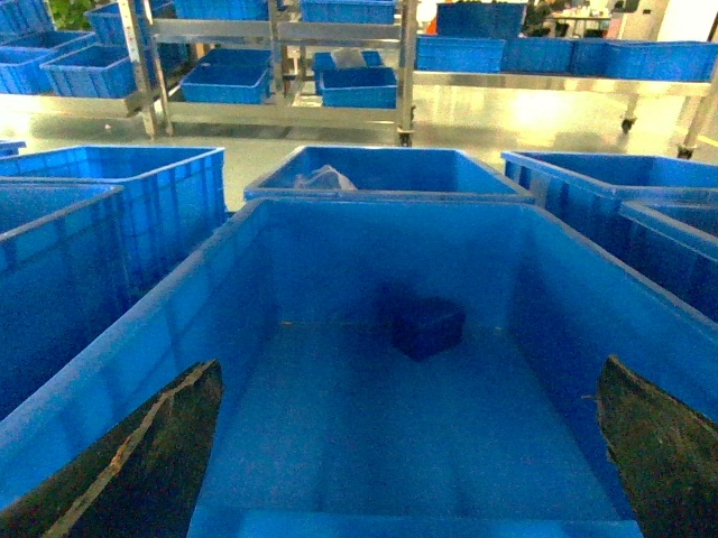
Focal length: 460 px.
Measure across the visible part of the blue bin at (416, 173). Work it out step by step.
Actual span: about 33.8 cm
Edge pixels: (271, 172), (501, 175)
Apparent span = sqrt((501 - 271)^2 + (175 - 172)^2) = 230 px
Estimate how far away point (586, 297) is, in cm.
36.2
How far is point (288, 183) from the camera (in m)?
0.724
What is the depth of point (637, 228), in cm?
49.0
